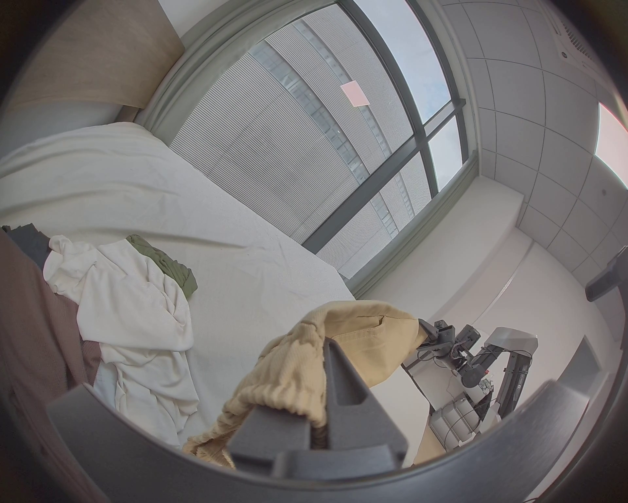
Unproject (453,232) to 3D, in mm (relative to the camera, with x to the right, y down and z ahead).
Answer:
(1790, -245, 1777)

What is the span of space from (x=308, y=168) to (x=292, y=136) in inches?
10.77

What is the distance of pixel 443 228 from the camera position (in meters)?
1.86

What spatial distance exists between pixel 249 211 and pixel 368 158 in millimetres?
1125

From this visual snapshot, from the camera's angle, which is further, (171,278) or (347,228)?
(347,228)

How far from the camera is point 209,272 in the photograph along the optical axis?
0.39m

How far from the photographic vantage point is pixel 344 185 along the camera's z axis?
1443mm

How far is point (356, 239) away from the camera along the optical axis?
68.15 inches

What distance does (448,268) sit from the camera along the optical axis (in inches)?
66.22

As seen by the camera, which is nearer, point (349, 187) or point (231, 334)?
point (231, 334)

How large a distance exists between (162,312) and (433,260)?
235.0 centimetres

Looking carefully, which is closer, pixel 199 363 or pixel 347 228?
pixel 199 363

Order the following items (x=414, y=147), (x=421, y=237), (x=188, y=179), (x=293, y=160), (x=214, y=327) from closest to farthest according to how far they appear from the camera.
(x=214, y=327) < (x=188, y=179) < (x=293, y=160) < (x=414, y=147) < (x=421, y=237)

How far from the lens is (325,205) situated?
149.0 centimetres

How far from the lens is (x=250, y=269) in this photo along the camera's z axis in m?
0.54

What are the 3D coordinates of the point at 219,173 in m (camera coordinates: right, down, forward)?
(-0.624, -0.524, 0.984)

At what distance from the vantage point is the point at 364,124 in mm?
1158

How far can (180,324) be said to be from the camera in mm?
209

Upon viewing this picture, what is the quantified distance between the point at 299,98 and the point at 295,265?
1105 mm

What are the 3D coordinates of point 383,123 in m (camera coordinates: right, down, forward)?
(0.614, -1.115, 1.193)

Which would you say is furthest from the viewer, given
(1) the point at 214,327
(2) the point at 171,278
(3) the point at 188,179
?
(3) the point at 188,179

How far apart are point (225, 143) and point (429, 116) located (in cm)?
195.0

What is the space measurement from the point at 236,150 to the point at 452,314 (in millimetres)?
3041
